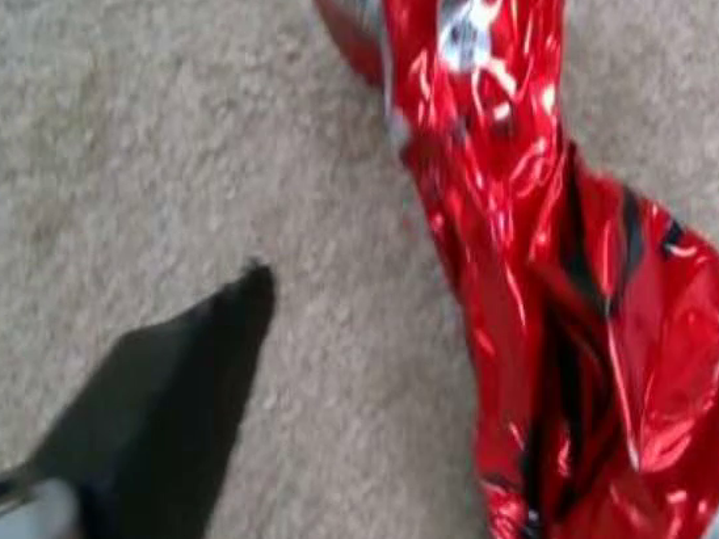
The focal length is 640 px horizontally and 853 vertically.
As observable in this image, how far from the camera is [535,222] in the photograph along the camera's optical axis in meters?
0.115

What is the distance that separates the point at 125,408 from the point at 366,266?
77mm

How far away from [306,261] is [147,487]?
0.076 m

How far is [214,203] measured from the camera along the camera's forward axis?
15.9 cm

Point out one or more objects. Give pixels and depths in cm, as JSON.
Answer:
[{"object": "crushed red can", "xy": [546, 279], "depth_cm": 11.1}]

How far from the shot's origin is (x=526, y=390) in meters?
0.112

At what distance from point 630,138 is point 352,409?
9.2cm

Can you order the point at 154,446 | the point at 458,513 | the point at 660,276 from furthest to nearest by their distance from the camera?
1. the point at 458,513
2. the point at 660,276
3. the point at 154,446

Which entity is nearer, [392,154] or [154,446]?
[154,446]

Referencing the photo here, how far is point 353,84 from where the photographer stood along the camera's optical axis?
168 mm

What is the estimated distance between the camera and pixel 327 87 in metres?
0.168

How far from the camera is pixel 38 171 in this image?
0.161 metres

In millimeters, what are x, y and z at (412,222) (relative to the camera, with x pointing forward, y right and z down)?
(158, 14, -9)

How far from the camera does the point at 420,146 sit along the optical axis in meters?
0.121

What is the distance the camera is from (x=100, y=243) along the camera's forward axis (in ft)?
0.513

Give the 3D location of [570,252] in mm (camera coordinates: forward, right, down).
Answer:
(111, 38, -2)

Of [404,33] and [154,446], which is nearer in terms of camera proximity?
[154,446]

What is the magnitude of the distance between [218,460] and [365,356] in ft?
0.168
